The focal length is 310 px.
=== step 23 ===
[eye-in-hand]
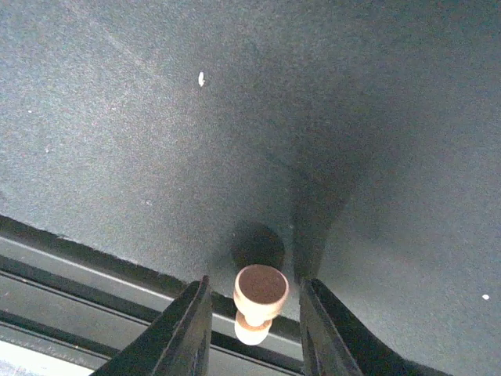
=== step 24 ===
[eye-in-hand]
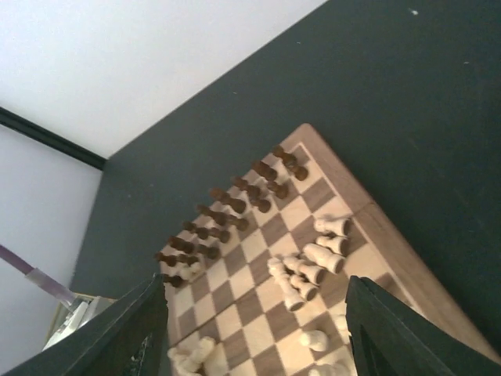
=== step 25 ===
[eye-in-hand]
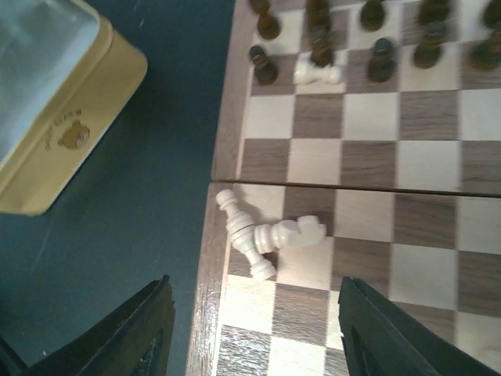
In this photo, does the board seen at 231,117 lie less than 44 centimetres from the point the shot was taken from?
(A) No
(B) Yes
B
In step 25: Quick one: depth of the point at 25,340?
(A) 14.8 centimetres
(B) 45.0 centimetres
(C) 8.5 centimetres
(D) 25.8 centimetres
D
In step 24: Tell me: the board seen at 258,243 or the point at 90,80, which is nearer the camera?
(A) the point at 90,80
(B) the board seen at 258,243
B
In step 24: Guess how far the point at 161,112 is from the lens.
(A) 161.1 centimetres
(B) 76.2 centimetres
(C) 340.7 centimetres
B
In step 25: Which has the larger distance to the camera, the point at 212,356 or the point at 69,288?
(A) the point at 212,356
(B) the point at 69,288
B
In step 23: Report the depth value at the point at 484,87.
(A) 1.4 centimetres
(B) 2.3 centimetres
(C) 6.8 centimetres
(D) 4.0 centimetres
C
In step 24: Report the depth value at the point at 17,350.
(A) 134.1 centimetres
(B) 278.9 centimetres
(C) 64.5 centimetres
C
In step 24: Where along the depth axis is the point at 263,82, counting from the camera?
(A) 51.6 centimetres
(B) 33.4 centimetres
A
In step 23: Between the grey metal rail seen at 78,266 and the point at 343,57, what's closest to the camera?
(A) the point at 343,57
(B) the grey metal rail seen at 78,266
A
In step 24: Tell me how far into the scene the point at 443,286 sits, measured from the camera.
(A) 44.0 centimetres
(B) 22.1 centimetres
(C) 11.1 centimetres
B
